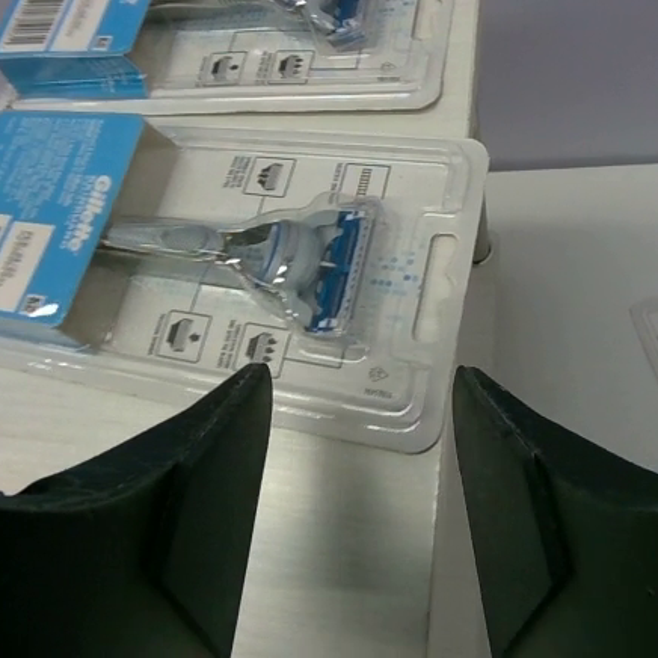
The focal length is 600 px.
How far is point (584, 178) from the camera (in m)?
0.559
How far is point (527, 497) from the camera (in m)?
0.079
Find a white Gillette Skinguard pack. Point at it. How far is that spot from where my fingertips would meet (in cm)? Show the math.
Where the fingertips would meet: at (350, 368), depth ~ 14.9 cm
White Gillette Skinguard pack: at (132, 254), depth ~ 19.3 cm
Forward = object depth - fingertip depth = 19.3 - 14.9 = 4.4 cm
Right of the fingertips ~ -7.2 cm
Down from the fingertips ~ -3.2 cm
Distance = sqrt(forward**2 + right**2 + down**2) = sqrt(4.4**2 + (-7.2)**2 + (-3.2)**2) = 9.0 cm
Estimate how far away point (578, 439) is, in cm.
9.4
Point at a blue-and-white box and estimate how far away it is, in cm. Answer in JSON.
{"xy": [8, 264], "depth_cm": 19.3}
